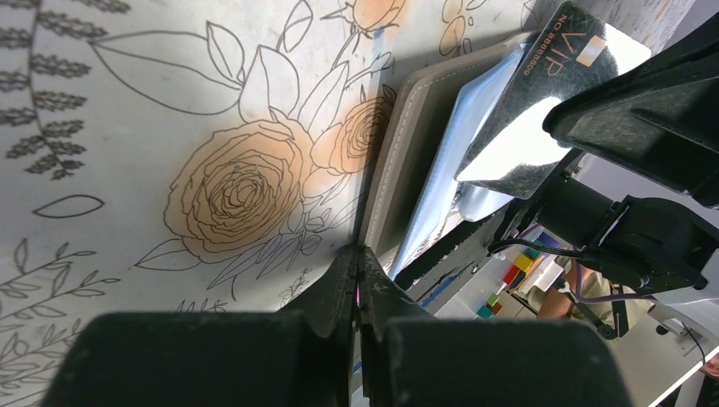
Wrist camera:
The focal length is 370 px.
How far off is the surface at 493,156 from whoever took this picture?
6.7 inches.

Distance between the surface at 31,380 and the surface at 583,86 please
8.4 inches.

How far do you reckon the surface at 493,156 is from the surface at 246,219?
4.8 inches.

